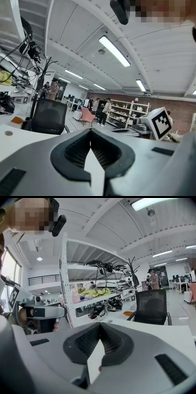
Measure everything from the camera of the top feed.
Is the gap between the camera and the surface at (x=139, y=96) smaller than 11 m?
yes

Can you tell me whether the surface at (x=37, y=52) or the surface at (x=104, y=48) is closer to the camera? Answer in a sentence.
Comparing the surface at (x=37, y=52) and the surface at (x=104, y=48), the smaller distance from the camera belongs to the surface at (x=37, y=52).

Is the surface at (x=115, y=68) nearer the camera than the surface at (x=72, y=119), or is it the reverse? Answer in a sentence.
For the surface at (x=115, y=68) versus the surface at (x=72, y=119), closer to the camera is the surface at (x=115, y=68).

